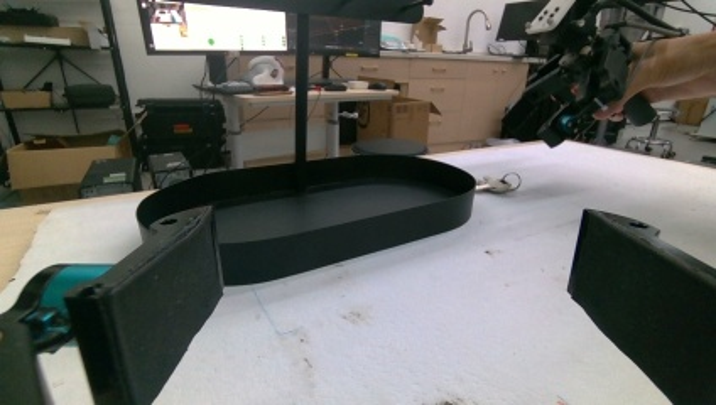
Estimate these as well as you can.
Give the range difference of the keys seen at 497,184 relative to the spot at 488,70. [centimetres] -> -282.7 cm
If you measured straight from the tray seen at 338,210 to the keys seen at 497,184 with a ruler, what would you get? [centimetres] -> 19.4 cm
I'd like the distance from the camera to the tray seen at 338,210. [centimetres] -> 34.3 cm
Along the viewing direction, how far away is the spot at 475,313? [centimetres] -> 20.8 cm
